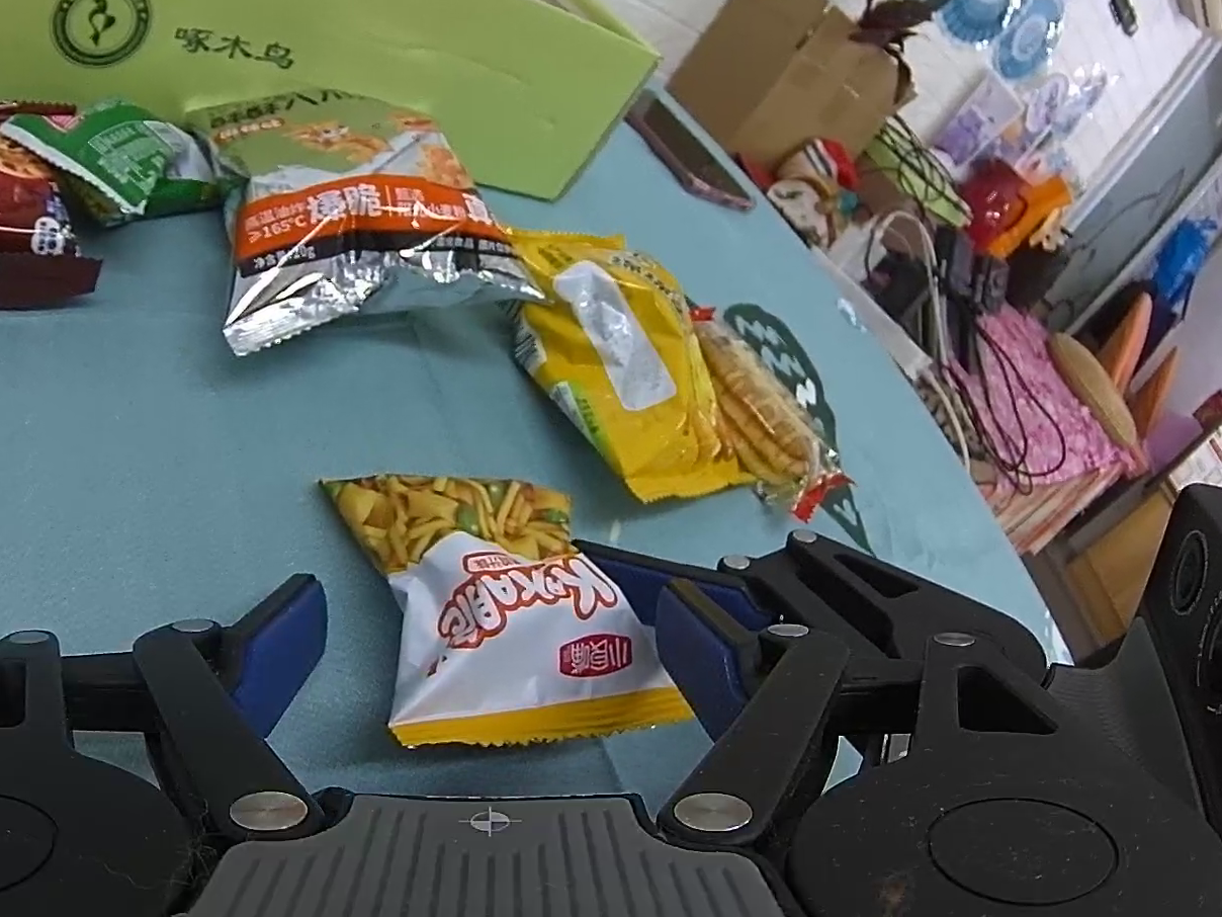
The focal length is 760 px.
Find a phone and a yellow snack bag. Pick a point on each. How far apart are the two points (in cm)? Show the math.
Phone: at (661, 124), depth: about 54.0 cm
Yellow snack bag: at (610, 344), depth: about 24.8 cm
Difference in the image plane: about 21.7 cm
Depth difference = 54.0 - 24.8 = 29.2 cm
Total distance = sqrt(difference in the image plane^2 + depth difference^2) = sqrt(21.7^2 + 29.2^2) = 36.4 cm
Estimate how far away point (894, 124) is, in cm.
103.3
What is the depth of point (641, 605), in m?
0.158
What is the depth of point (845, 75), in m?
0.843
